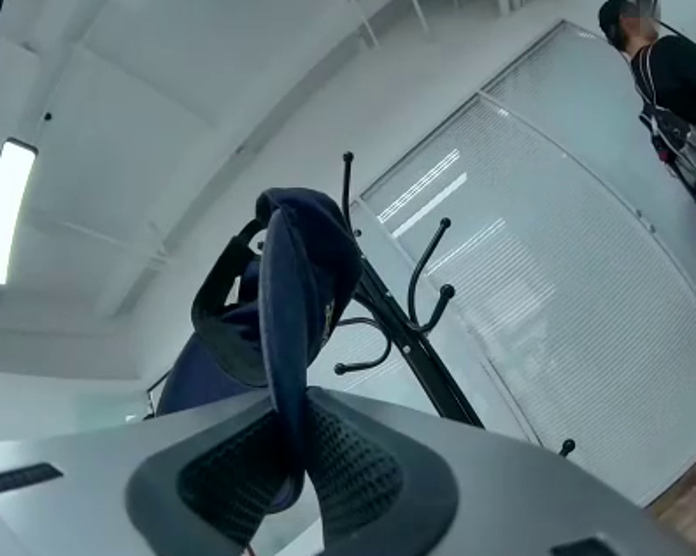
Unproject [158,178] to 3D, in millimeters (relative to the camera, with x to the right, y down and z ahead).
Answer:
(-1447, -780, 1648)

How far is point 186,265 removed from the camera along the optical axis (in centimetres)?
210.5

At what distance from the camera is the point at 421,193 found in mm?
1406

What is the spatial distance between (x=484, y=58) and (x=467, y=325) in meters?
1.61

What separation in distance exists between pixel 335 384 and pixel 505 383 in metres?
0.83

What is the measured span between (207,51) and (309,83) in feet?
2.65

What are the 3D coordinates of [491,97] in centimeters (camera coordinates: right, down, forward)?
(86.5, -101.8, 129.0)

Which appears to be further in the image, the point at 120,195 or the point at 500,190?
the point at 120,195

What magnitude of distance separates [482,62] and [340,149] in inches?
43.03

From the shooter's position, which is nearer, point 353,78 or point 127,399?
point 353,78

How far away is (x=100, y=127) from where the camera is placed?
1.14 m

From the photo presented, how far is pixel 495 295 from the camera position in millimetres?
1190

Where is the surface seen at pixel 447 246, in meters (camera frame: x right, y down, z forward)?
(0.504, -0.154, 1.314)

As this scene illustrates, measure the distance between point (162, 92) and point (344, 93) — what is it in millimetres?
1288

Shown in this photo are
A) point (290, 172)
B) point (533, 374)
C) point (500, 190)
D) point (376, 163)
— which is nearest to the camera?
point (533, 374)

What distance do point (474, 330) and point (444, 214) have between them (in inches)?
23.19

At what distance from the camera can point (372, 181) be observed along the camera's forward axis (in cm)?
151.3

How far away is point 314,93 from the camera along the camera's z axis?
1.84 m

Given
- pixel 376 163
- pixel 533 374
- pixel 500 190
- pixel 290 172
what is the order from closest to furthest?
pixel 533 374
pixel 500 190
pixel 376 163
pixel 290 172

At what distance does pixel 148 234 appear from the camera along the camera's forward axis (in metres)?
1.91

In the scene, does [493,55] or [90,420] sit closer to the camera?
[493,55]

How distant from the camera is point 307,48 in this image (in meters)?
1.43

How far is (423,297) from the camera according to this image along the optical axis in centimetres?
132.7
